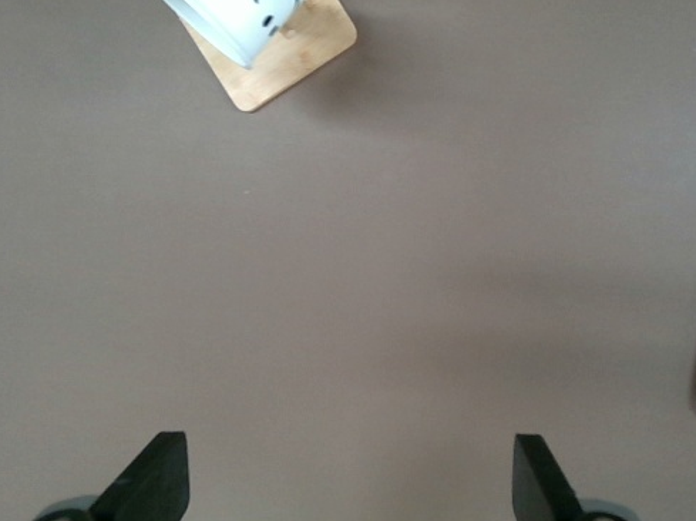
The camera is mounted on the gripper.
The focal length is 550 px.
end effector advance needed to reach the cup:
20.6 cm
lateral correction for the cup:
left
